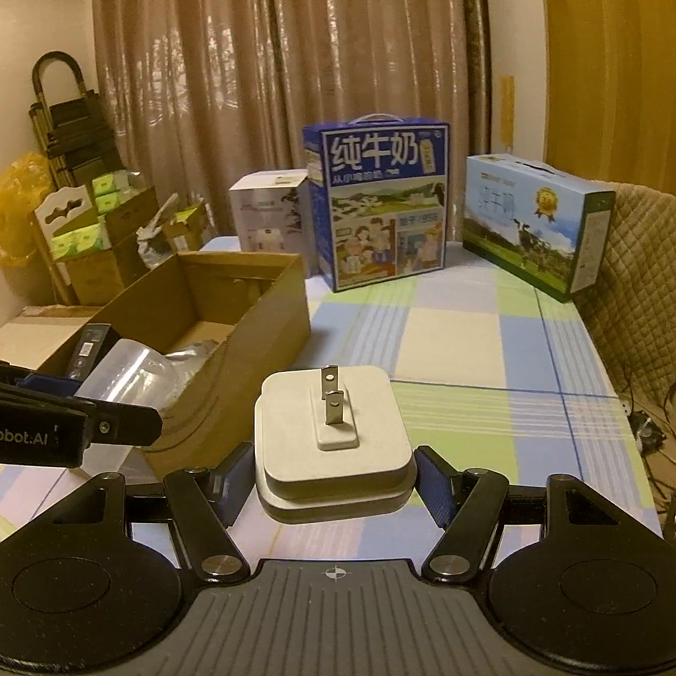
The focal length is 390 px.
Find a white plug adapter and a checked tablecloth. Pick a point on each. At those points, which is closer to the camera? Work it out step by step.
White plug adapter: pixel (334, 442), depth ≈ 12.4 cm
Checked tablecloth: pixel (466, 333), depth ≈ 55.2 cm
Compare the depths: 12.4 < 55.2
Answer: white plug adapter
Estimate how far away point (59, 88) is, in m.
1.247
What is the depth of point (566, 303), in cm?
59.3
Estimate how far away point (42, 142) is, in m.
1.235
